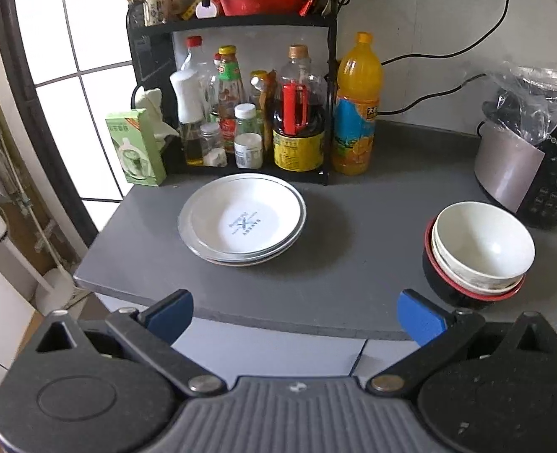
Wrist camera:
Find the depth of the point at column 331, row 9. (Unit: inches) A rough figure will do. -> 16 in.
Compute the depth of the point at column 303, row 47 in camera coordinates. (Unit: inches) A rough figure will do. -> 18 in.
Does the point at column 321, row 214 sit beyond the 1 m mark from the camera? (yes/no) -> No.
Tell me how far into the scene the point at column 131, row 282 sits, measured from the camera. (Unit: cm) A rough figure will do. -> 47 cm.
